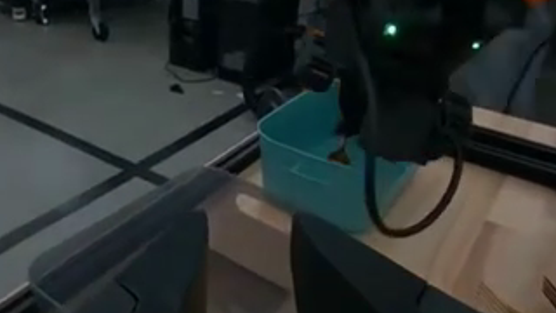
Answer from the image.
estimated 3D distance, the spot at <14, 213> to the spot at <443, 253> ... 1.72m
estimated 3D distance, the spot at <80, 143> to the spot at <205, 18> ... 1.10m
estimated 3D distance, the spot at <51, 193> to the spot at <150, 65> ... 1.39m
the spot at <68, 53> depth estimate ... 3.30m
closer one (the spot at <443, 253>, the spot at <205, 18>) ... the spot at <443, 253>
